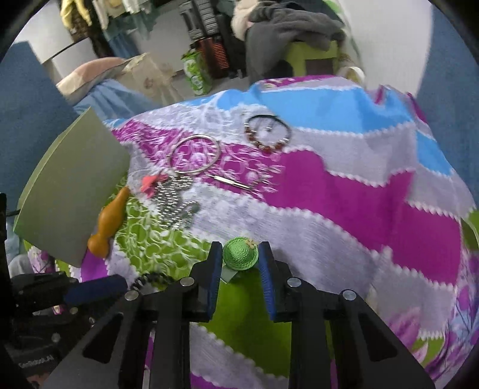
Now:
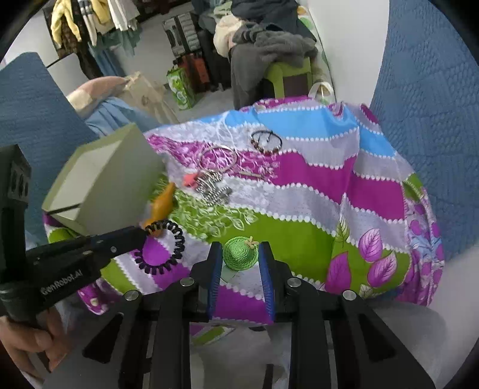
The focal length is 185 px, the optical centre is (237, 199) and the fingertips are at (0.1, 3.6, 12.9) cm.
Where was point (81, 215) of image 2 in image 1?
[20, 225]
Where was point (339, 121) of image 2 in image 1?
[380, 110]
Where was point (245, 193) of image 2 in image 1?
[218, 214]
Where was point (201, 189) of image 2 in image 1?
[158, 200]
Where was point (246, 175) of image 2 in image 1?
[226, 183]
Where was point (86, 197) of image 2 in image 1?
[25, 200]
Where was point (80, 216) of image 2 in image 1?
[19, 226]
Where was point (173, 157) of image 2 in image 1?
[140, 150]
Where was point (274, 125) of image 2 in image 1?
[283, 108]
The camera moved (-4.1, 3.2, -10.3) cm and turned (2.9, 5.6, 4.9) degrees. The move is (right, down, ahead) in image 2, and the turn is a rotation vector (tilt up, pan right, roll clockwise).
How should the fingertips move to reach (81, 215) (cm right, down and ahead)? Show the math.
Match in image 1: (20, 225)
Lens distortion: too large to triangulate
Estimated depth ≈ 16.2 cm
Right of the camera ≈ -18.9 cm
Down from the camera ≈ 2.0 cm
From the fingertips = (right, down, depth) - fingertips = (-18.9, 2.0, 16.2) - (0.1, 3.6, 12.9) = (-19.0, -1.6, 3.3) cm
Is that point where the fingertips would close? no
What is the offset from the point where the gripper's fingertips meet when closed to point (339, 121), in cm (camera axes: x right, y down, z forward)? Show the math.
Match in image 1: (380, 110)
Lens distortion: too large to triangulate
Estimated depth ≈ 25.0 cm
Right of the camera ≈ 16.7 cm
Down from the camera ≈ -12.8 cm
From the fingertips = (right, down, depth) - fingertips = (16.7, -12.8, 25.0) - (0.1, 3.6, 12.9) = (16.6, -16.4, 12.1) cm
Is that point where the fingertips would close? no
